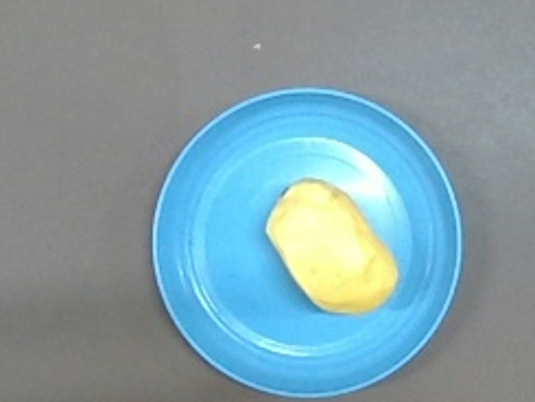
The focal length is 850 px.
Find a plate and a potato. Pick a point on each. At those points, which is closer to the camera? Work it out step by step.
Plate: at (217, 298), depth ~ 55.7 cm
Potato: at (335, 247), depth ~ 50.3 cm
Depths: 50.3 < 55.7
Closer: potato
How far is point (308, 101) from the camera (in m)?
0.537
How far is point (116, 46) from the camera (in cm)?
55.4
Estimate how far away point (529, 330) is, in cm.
55.7
